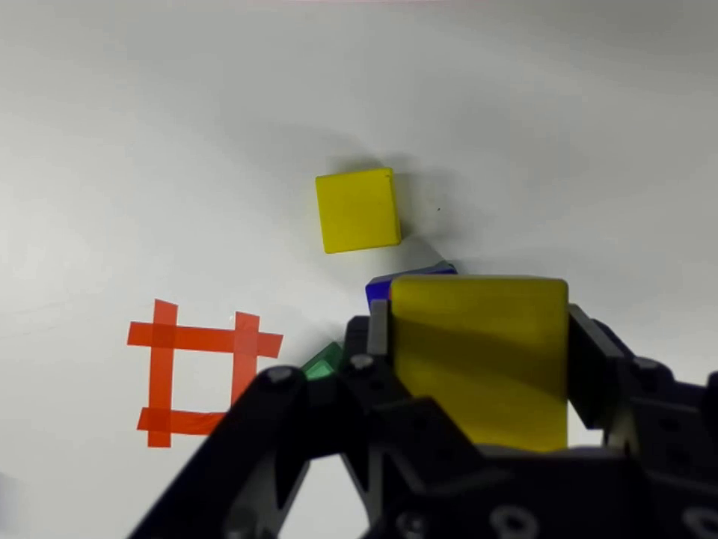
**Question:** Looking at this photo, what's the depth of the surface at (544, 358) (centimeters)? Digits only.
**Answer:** 15.0

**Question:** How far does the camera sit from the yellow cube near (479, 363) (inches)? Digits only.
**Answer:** 6.0

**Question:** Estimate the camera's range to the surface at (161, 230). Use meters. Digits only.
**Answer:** 0.387

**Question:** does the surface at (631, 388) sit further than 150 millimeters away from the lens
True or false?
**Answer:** false

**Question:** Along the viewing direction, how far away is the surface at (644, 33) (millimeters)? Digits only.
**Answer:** 344

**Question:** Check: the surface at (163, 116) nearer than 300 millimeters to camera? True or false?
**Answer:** false

